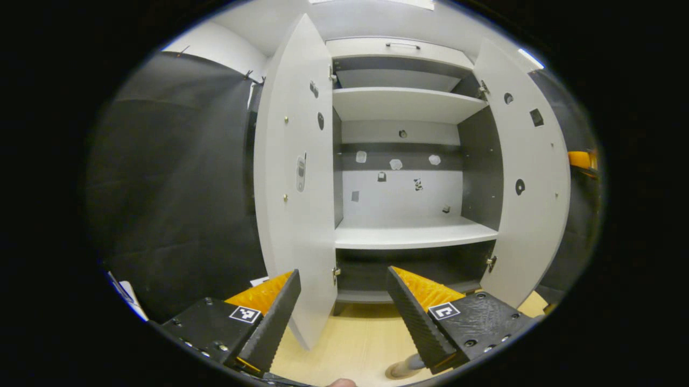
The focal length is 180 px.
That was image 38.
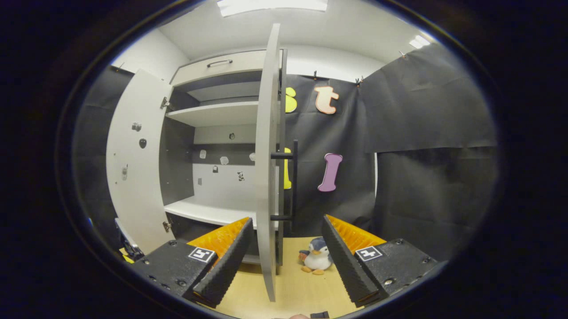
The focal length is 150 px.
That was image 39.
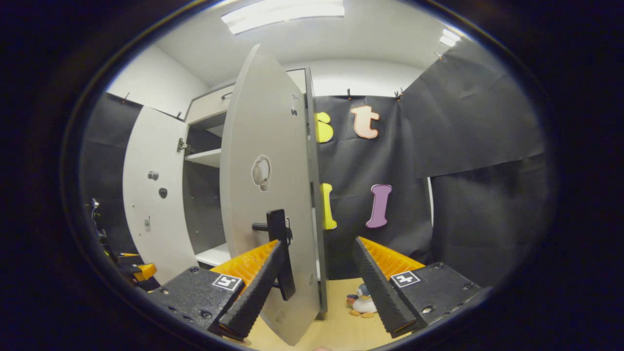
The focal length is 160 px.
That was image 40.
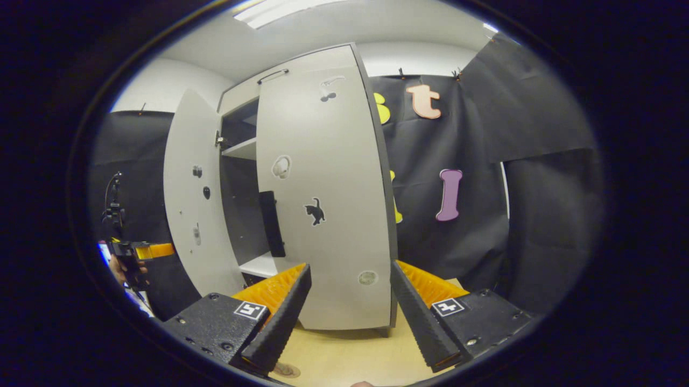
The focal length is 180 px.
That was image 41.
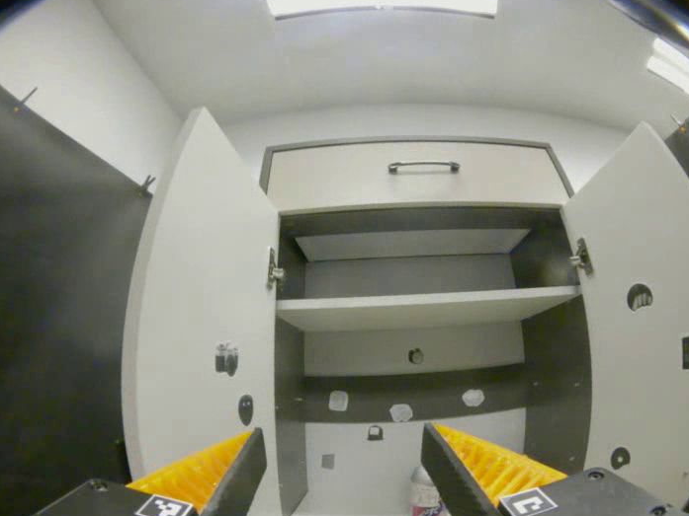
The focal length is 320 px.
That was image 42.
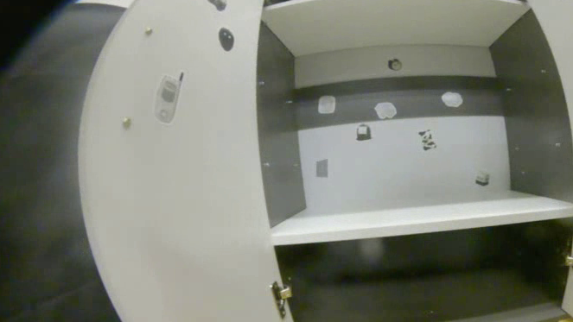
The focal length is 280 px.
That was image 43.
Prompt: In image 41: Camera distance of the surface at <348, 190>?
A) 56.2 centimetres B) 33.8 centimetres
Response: B)

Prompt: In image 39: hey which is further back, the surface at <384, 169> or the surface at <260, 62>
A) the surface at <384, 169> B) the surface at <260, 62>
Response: A)

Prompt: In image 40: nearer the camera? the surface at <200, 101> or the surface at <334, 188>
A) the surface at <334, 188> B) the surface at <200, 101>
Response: B)

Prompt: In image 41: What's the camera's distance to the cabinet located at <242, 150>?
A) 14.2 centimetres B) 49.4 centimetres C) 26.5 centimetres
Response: B)

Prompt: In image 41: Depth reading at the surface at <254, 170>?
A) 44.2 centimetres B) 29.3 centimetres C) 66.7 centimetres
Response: C)

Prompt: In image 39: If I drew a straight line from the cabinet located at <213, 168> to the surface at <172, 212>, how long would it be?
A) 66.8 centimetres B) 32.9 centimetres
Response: B)

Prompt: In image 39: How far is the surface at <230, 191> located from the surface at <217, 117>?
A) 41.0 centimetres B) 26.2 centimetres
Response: A)

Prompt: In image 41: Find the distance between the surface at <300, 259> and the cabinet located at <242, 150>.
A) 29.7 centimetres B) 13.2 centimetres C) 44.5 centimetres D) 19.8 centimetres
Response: C)

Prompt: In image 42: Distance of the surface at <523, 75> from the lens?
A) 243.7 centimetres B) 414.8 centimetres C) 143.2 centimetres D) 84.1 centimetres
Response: C)

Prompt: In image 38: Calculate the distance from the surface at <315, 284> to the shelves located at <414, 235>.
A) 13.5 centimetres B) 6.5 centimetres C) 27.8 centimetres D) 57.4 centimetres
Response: C)

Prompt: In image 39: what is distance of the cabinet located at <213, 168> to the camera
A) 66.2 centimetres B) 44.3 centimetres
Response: A)

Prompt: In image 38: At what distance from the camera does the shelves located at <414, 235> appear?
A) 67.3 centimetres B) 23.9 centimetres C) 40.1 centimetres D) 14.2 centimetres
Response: C)

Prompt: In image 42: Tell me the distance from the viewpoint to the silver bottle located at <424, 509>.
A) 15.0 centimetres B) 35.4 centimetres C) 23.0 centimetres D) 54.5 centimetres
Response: B)

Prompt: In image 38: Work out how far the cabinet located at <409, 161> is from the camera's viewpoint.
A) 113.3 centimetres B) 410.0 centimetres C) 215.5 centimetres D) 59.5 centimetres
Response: D)

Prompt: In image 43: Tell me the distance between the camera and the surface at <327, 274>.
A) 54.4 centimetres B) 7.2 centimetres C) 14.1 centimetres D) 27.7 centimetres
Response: A)

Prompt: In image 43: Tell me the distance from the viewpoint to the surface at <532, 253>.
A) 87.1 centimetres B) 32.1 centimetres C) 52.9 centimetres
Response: B)

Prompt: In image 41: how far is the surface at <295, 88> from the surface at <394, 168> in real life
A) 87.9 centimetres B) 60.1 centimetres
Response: B)

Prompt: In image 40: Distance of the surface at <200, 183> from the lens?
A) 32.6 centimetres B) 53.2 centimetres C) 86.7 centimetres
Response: B)

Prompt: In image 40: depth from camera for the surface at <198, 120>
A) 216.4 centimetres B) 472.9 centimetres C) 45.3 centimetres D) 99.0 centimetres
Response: C)

